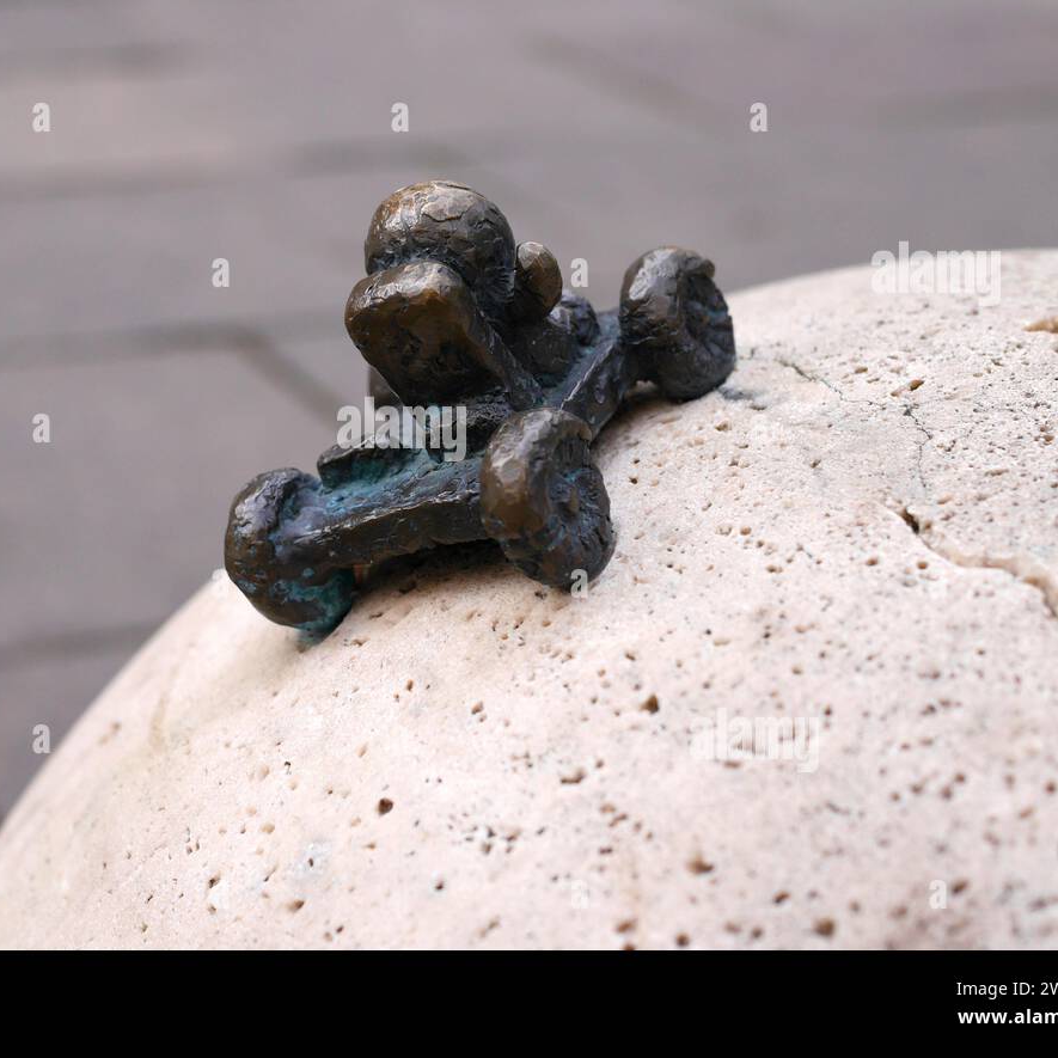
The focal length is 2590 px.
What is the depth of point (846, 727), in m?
0.43
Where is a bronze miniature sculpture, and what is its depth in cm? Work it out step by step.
Location: (503, 390)
Edges: (246, 595), (685, 250)
Apparent size = √((685 - 246)² + (595 - 250)²) = 558 px
Physical size ≈ 10.4 cm
Distance = focal length · physical size / apparent size = 2590 · 10.4 / 558 = 48.3 cm
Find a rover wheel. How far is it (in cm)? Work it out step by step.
Location: (546, 497)
Edges: (525, 411), (568, 587)
Apparent size = √((568 - 525)² + (587 - 411)²) = 181 px
Physical size ≈ 3.2 cm
Distance = focal length · physical size / apparent size = 2590 · 3.2 / 181 = 45.8 cm
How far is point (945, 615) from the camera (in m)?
0.44
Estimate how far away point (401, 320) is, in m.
0.47
